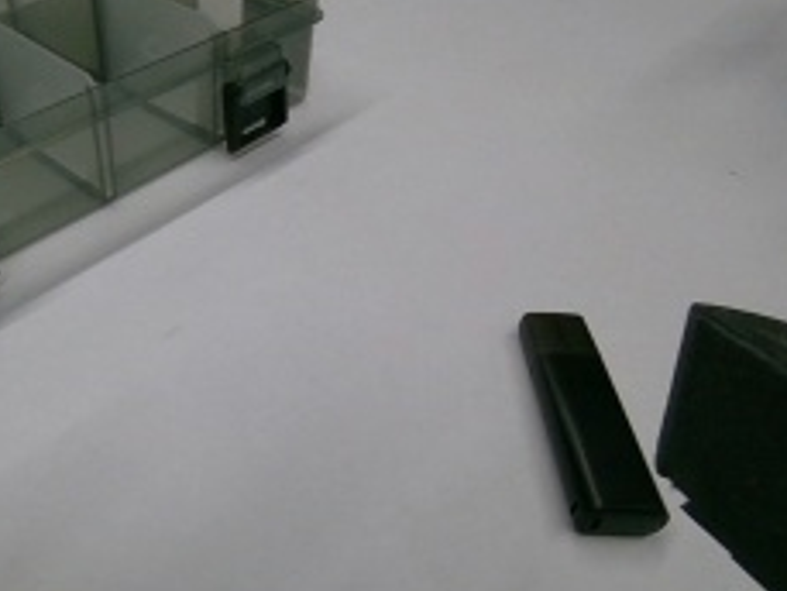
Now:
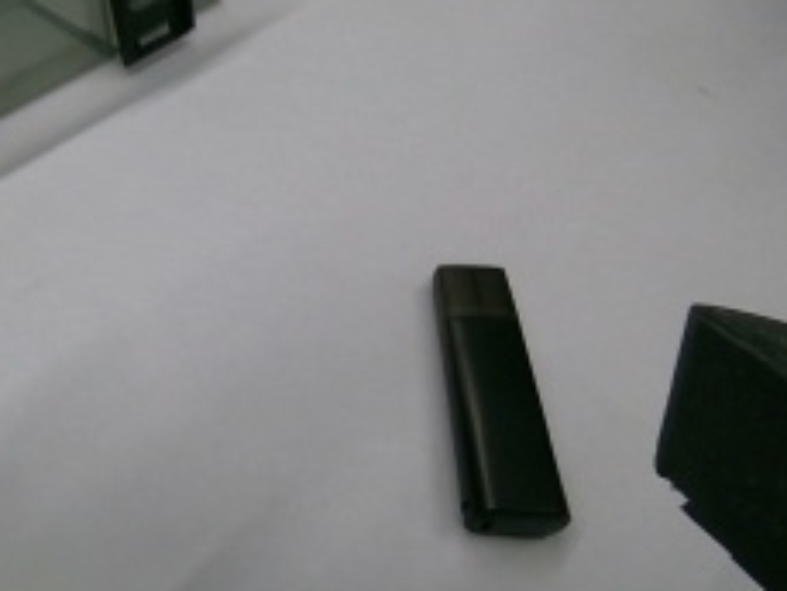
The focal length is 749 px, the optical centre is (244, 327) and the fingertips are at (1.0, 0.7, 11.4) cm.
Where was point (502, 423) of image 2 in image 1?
[596, 437]
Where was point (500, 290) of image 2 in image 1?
[580, 333]
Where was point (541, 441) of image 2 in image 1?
[632, 450]
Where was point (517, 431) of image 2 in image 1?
[610, 443]
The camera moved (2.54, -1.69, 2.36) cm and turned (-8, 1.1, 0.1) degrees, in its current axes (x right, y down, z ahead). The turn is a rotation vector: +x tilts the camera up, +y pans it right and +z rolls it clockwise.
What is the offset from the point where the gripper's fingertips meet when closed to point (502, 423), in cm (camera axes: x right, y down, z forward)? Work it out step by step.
Same point in image 1: (596, 437)
Lens distortion: small
With the camera's turn undone = (596, 437) rotated by (8, -1.1, -0.1) degrees = (575, 331)
Parallax in y = 331 - 423 = -92 px
Pixels from centre = 331 - 327 = 4 px
Depth = (focal length * move down - pixels from centre * move ahead) / parallax = (749 * (-1.69) - 4 * 2.36) / (-92) = (-1265.81 - 9.44) / (-92) = -1275.25 / (-92) = 13.9 cm
Right of the camera = (x - centre x) * depth / focal length = (502 - 244) * 13.9 / 749 = 4.8 cm
Down from the camera = (y - centre y) * depth / focal length = (423 - 327) * 13.9 / 749 = 1.8 cm
From the fingertips = (right, down, depth) - fingertips = (4.8, 1.8, 13.9) - (1.0, 0.7, 11.4) = (3.8, 1.1, 2.5) cm
Between the fingers? no
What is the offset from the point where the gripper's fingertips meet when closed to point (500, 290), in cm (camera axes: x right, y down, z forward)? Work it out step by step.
Same point in image 1: (580, 333)
Lens distortion: small
With the camera's turn undone = (580, 333) rotated by (8, -1.1, -0.1) degrees = (566, 228)
Parallax in x = 566 - 500 = 66 px
Pixels from centre = 566 - 244 = 322 px
Depth = (focal length * move right - pixels from centre * move ahead) / parallax = (749 * 2.54 - 322 * 2.36) / 66 = (1902.46 - 759.92) / 66 = 1142.54 / 66 = 17.3 cm
Right of the camera = (x - centre x) * depth / focal length = (500 - 244) * 17.3 / 749 = 5.9 cm
Down from the camera = (y - centre y) * depth / focal length = (290 - 327) * 17.3 / 749 = -0.9 cm
From the fingertips = (right, down, depth) - fingertips = (5.9, -0.9, 17.3) - (1.0, 0.7, 11.4) = (4.9, -1.6, 5.9) cm
Between the fingers? no
